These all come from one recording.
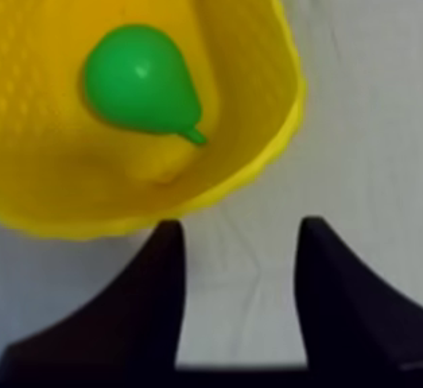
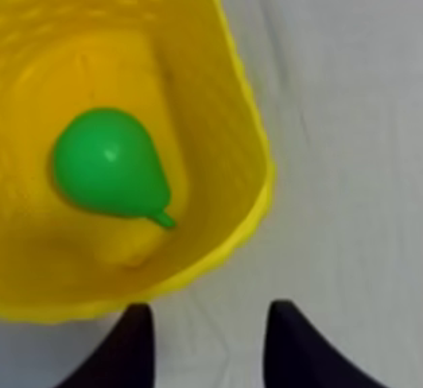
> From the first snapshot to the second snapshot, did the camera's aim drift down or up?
up
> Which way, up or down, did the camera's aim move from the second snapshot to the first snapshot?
down
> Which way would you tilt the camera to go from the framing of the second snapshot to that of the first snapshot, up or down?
down
